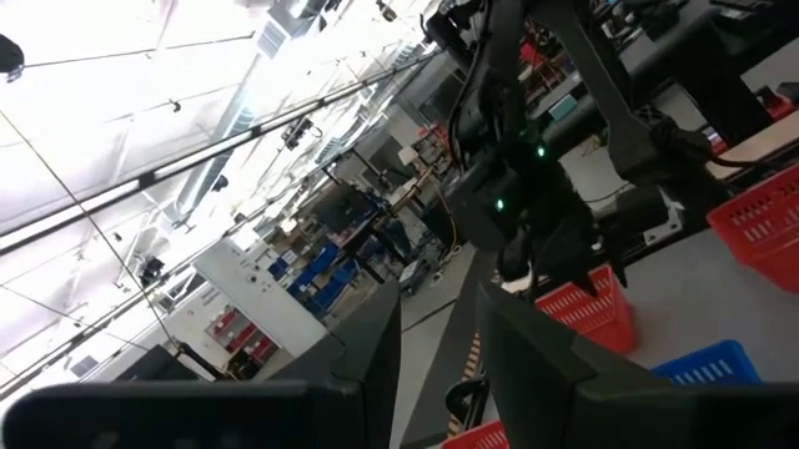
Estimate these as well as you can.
what's the forward distance to the blue basket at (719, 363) from the fingertips along the gripper's pointing direction
1: 12 in
2: 7 in
Answer: 2
How far apart sideways are the gripper tips and the blue basket, and in what direction?
1: right 10 in
2: left 10 in
Answer: 1
